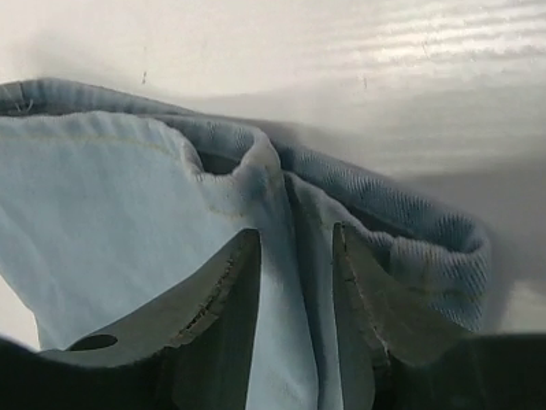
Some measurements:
Relative to the camera, the blue cloth located at (x=81, y=194) sits at a depth of 24.6 cm.
In this photo, of point (x=334, y=246) and point (x=111, y=353), the more distant one is point (x=334, y=246).
Along the camera's viewing axis, point (x=106, y=139) is 22.0 cm out.
From the look of it, point (x=189, y=348) is 7.4 cm from the camera.
Of point (x=366, y=257) and point (x=10, y=247), the one with the larger depth is point (x=10, y=247).
The estimated depth of point (x=14, y=221) from the camera is 27.7 cm.
